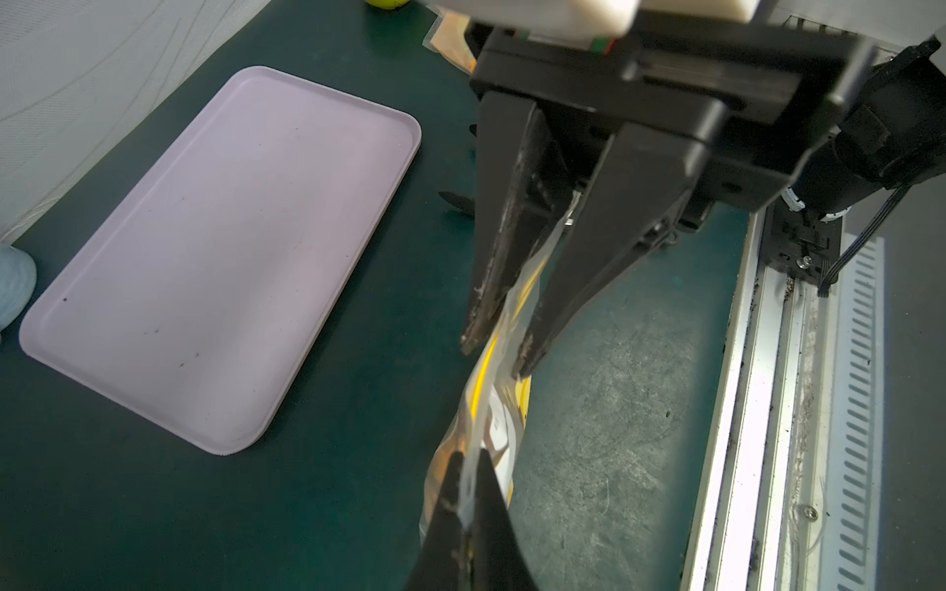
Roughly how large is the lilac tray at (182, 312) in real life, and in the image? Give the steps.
Actual size ≈ 38.6 cm
Opposite edges: (127, 407), (303, 80)
Size in the image = sqrt((303 - 127)^2 + (407 - 80)^2) = 371 px
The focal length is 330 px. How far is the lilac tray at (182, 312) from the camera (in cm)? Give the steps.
Distance from the camera = focal length * actual size / size in the image = 330 * 38.6 / 371 = 34.3 cm
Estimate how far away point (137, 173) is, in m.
0.389
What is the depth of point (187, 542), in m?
0.263
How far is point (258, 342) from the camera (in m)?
0.316
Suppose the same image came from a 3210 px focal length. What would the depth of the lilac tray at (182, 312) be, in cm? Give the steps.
Distance from the camera = focal length * actual size / size in the image = 3210 * 38.6 / 371 = 334.0 cm
